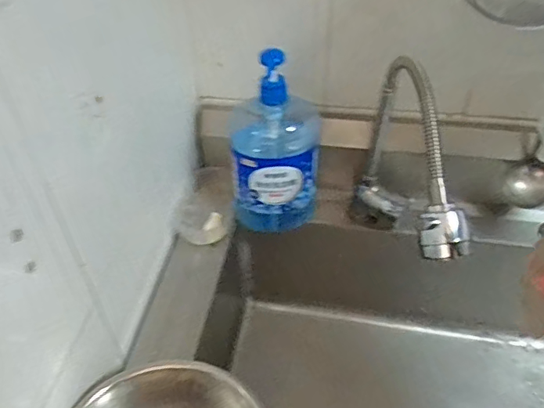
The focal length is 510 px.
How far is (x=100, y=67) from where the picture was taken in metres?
0.495

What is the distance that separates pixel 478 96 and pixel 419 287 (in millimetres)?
342

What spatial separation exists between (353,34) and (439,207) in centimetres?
31.0

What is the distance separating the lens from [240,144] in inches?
27.54

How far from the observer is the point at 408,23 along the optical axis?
0.684 m

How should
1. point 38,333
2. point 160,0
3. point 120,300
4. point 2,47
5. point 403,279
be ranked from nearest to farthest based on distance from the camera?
point 2,47, point 38,333, point 120,300, point 160,0, point 403,279

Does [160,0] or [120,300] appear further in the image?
[160,0]

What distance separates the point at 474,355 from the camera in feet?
2.789

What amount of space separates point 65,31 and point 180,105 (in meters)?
0.318

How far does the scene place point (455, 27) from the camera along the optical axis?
2.189 feet

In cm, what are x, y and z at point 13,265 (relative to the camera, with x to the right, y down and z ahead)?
(-20.2, 4.8, 38.7)

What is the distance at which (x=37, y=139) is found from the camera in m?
0.400

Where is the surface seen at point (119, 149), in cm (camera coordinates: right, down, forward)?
(-16.9, -5.9, 56.0)

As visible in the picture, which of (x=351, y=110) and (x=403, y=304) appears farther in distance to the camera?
(x=403, y=304)

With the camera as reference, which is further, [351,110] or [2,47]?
[351,110]

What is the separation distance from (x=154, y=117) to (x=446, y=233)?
387 millimetres

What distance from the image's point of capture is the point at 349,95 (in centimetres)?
77.2

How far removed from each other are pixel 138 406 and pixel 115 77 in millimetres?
343

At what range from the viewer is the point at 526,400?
80.0 cm

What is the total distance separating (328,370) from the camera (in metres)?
0.865

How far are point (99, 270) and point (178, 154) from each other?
0.272m

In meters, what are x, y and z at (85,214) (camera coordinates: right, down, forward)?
(-0.182, 0.010, 0.491)

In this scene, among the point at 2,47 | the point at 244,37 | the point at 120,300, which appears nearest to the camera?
the point at 2,47
